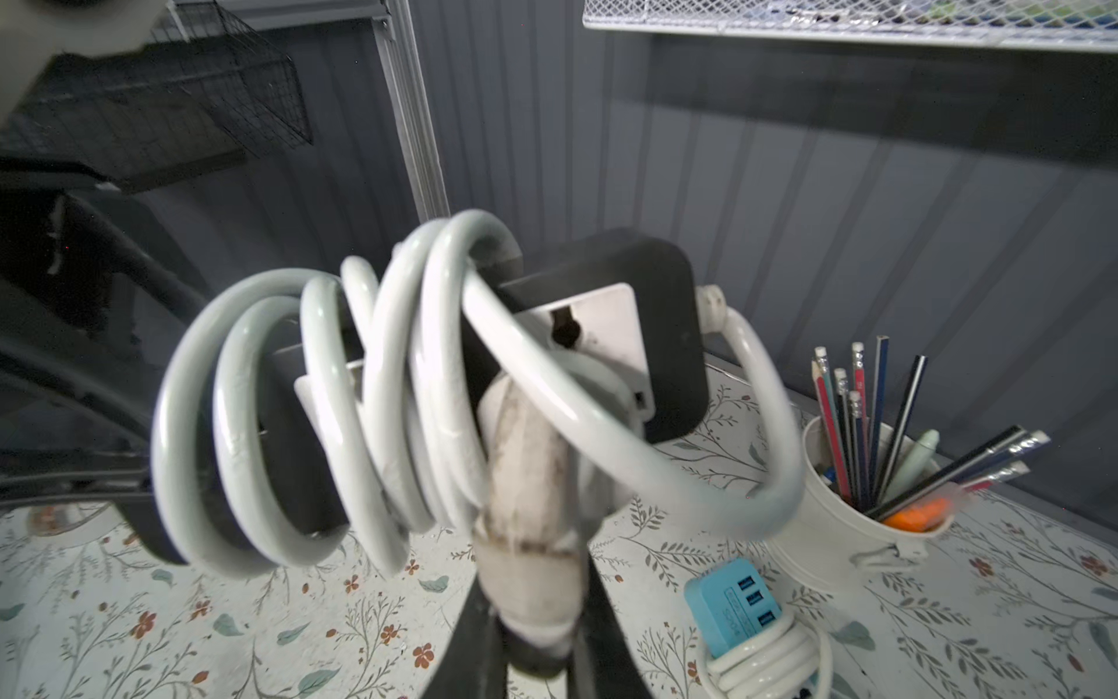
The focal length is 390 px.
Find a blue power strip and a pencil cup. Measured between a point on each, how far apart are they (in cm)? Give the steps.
Blue power strip: pixel (731, 603), depth ~ 27.7 cm
Pencil cup: pixel (832, 547), depth ~ 29.4 cm
Difference in the image plane ~ 8.9 cm
Depth difference = 29.4 - 27.7 = 1.7 cm
Straight-line distance = sqrt(difference in the image plane**2 + depth difference**2) = sqrt(8.9**2 + 1.7**2) = 9.1 cm
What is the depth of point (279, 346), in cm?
9.1
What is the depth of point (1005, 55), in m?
0.273
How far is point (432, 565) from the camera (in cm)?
36.9
